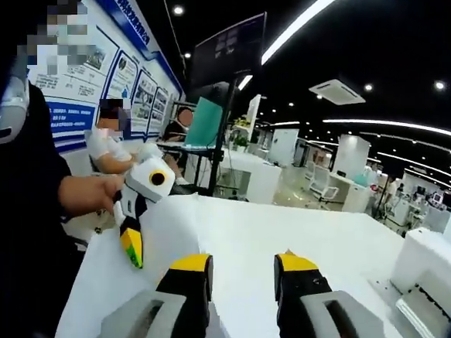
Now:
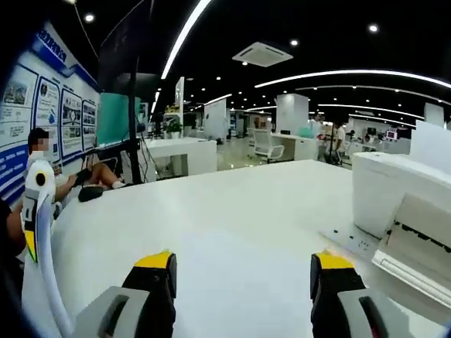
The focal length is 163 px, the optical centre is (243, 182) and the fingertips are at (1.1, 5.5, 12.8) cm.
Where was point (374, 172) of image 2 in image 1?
[415, 247]
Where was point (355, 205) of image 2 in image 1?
[395, 268]
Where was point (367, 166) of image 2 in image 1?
[411, 244]
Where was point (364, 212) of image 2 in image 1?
[400, 273]
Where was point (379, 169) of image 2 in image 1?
[418, 246]
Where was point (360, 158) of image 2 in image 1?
[409, 237]
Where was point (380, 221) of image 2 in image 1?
[406, 281]
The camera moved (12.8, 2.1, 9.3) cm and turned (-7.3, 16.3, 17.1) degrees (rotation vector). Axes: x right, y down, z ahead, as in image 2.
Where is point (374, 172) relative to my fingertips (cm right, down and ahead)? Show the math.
Same point in image 1: (415, 247)
Lens distortion: too large to triangulate
Estimated depth ≈ 18.1 cm
Right of the camera ≈ 19.0 cm
Down from the camera ≈ -1.4 cm
Offset = (right, down, depth) - fingertips = (19.0, -1.4, 18.1) - (1.1, 5.5, 12.8) = (17.9, -6.9, 5.3) cm
Between the fingers? no
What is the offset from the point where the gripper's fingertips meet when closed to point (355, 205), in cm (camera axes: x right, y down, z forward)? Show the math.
Same point in image 1: (395, 268)
Lens distortion: too large to triangulate
Estimated depth ≈ 24.4 cm
Right of the camera ≈ 20.4 cm
Down from the camera ≈ 4.3 cm
Offset = (right, down, depth) - fingertips = (20.4, 4.3, 24.4) - (1.1, 5.5, 12.8) = (19.3, -1.2, 11.6) cm
Between the fingers? no
